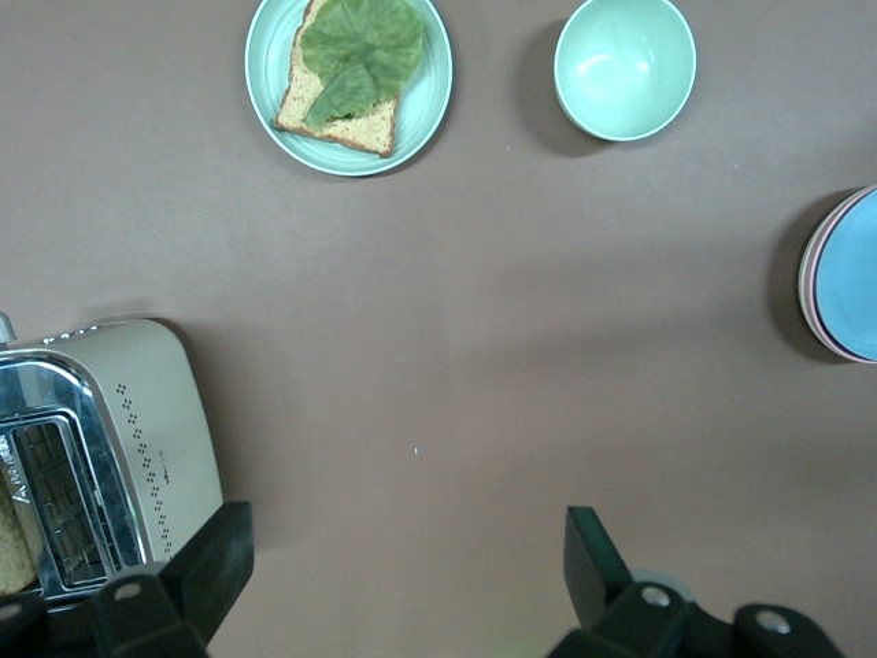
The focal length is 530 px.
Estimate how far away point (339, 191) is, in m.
0.551
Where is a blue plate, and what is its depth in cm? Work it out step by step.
Position in the image: (847, 261)
Edge pixels: (846, 213), (846, 348)
Apparent size = 348 − 213 = 135 px
Real size ≈ 14.3 cm
Depth = focal length × real size / apparent size = 530 × 14.3 / 135 = 56.1 cm
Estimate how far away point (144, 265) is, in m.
0.555
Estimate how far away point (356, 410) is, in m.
0.594
